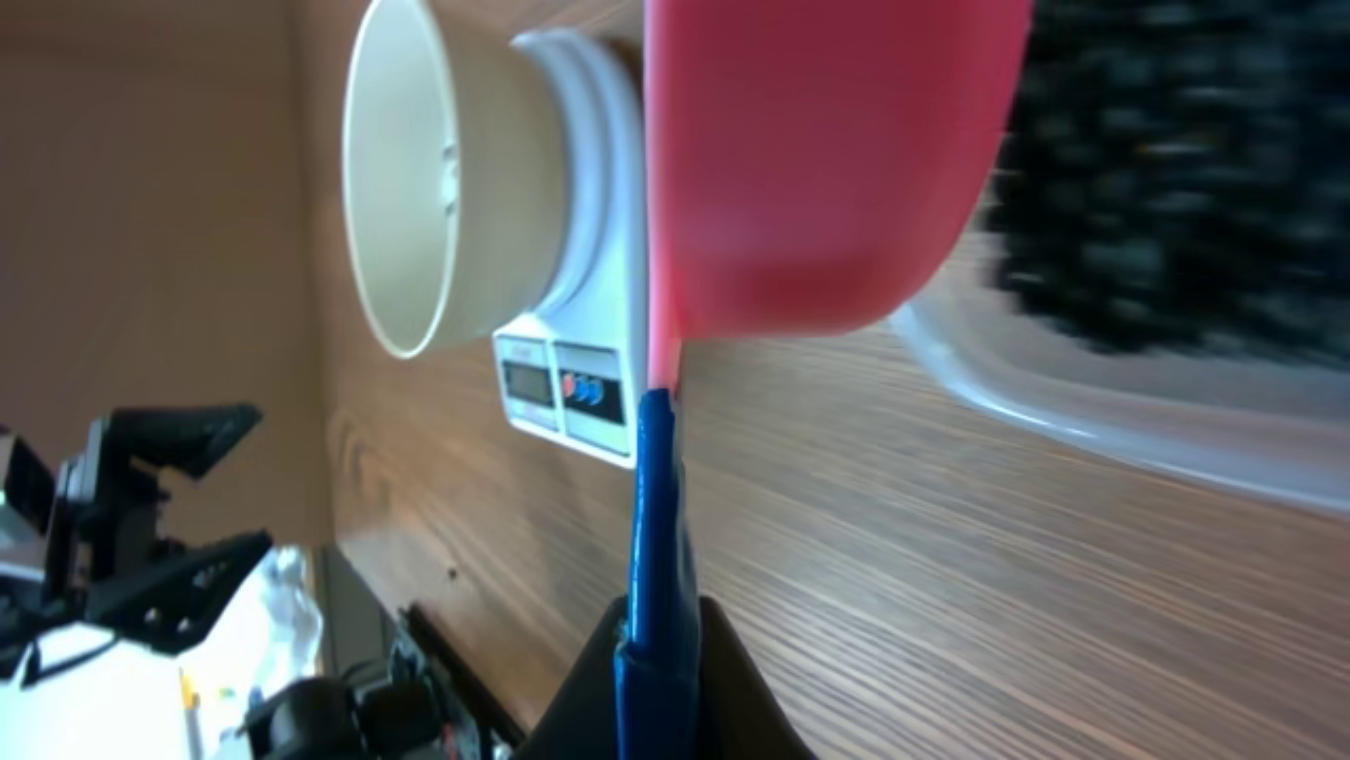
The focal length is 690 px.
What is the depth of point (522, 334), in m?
0.41
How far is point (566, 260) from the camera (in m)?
0.32
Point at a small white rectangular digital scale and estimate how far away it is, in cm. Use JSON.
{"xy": [570, 347], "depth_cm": 36.5}
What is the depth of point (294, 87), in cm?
95.2
